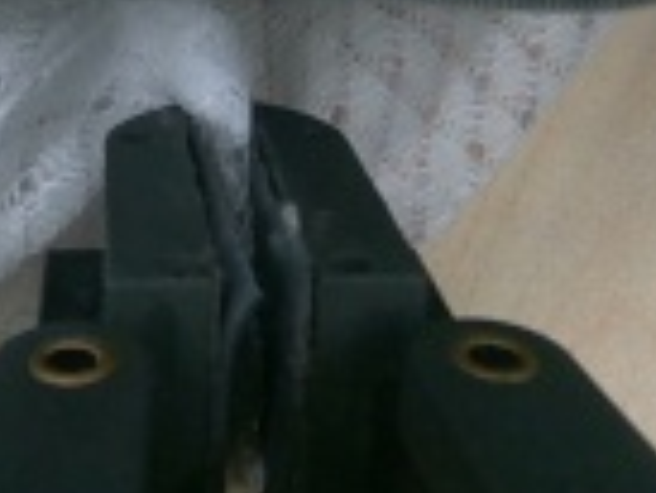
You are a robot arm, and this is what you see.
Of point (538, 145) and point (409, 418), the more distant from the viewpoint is point (538, 145).
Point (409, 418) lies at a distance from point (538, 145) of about 4.8 cm.
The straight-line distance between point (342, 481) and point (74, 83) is 4.2 cm.
